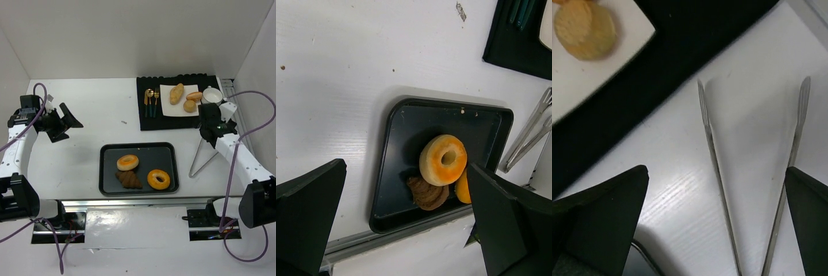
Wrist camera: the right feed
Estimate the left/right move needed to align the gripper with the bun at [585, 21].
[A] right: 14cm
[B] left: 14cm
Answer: B
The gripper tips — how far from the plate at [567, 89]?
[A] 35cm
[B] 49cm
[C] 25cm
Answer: C
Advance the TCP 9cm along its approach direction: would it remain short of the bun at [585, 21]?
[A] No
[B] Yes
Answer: B
